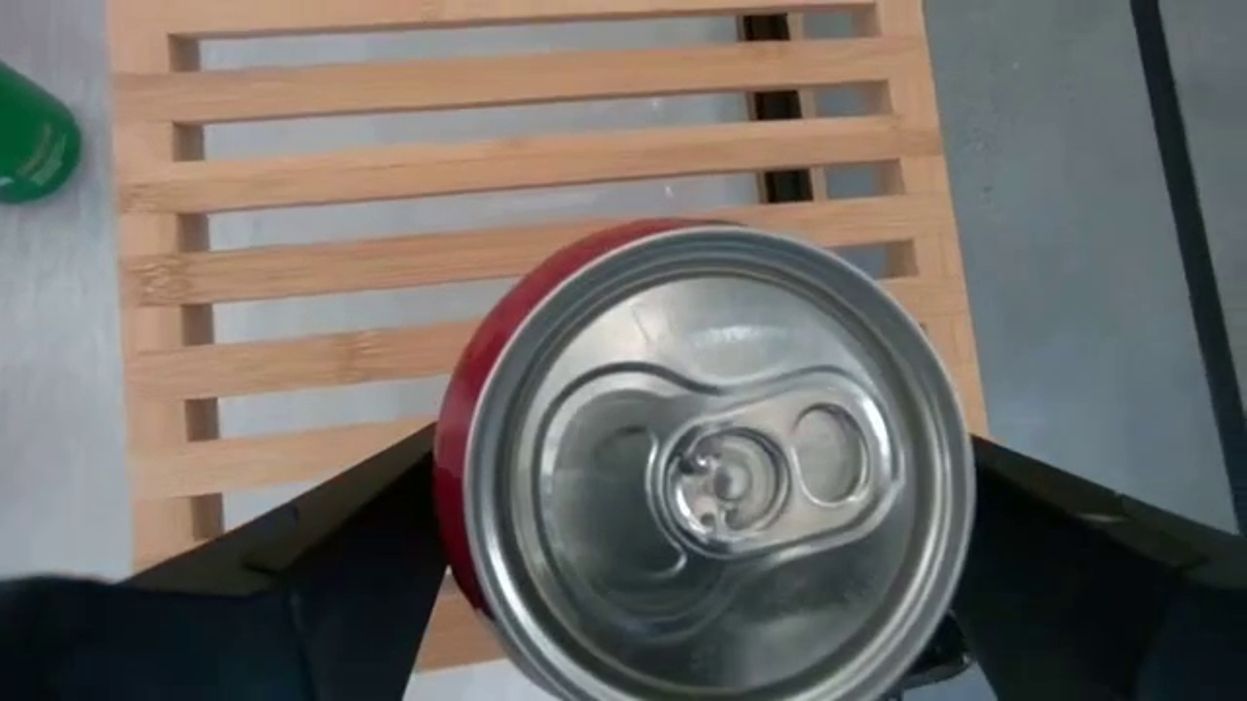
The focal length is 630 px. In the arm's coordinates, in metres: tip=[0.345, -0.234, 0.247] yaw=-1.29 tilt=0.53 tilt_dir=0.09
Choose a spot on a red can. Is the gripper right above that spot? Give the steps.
Red can: pixel (712, 468)
Where the gripper would land: (683, 455)
Gap right in the picture ≈ -0.003 m
Gap up in the picture ≈ -0.001 m
Picture right, in the arm's axes = (cos(yaw), sin(yaw)) = (cos(-1.29), sin(-1.29)) = (0.277, -0.961)
Picture up, in the arm's axes = (-sin(yaw), cos(yaw)) = (0.961, 0.277)
Move = gap right · picture right + gap up · picture up = -0.003 · (0.277, -0.961) + (-0.001) · (0.961, 0.277) = (-0.002, 0.003) m
Target = tip + move = (0.345, -0.234) + (-0.002, 0.003) = (0.343, -0.231) m
Distance to move = √((-0.002)² + 0.003²) = 0.004 m
Lined up (within 0.02 m)? 0.004 < 0.02, so yes
